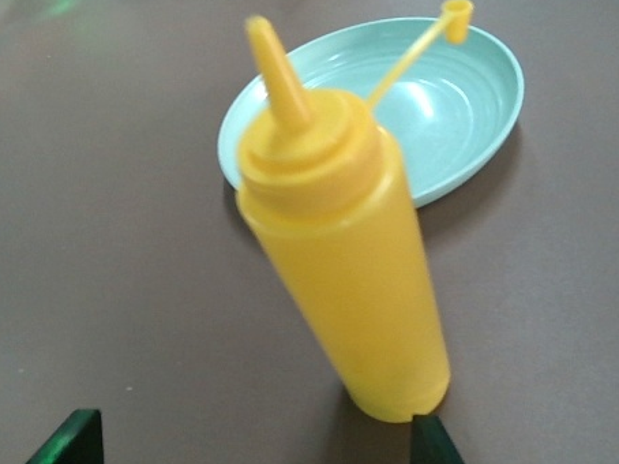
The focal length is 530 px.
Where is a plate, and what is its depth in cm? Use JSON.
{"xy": [451, 108], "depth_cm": 34.3}
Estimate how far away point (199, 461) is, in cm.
24.6
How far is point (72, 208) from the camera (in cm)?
41.1
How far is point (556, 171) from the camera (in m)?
0.293
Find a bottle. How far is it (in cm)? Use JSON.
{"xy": [325, 199], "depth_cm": 12.7}
